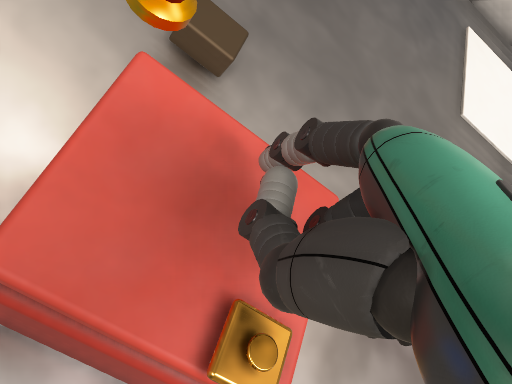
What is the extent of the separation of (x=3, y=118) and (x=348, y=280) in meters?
0.235

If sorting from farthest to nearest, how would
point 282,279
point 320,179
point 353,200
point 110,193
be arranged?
point 320,179 > point 110,193 > point 353,200 > point 282,279

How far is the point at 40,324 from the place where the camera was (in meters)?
0.177

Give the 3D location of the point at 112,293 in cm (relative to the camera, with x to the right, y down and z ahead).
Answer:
(-5.9, 4.2, 17.7)

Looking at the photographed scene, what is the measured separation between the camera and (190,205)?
21.2 centimetres

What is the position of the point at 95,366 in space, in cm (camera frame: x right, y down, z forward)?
(-8.2, 8.9, 22.1)

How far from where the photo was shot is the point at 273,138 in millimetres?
367

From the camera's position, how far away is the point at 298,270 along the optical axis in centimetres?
11.4

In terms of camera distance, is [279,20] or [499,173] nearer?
[279,20]

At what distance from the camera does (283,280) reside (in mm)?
123

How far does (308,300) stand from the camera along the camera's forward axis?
0.112 metres

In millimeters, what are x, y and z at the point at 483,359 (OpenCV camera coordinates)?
(37, 27, 71)

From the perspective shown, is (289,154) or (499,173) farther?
(499,173)

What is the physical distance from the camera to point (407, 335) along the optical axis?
0.308ft

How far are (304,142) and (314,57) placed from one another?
287mm

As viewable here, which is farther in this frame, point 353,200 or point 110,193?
point 110,193

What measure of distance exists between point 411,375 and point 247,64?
299 mm

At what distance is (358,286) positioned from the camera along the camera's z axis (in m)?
0.097

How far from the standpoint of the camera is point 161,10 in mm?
170

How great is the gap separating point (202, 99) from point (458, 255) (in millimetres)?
181

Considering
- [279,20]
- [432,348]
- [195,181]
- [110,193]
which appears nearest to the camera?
[432,348]

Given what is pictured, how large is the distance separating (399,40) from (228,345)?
489mm
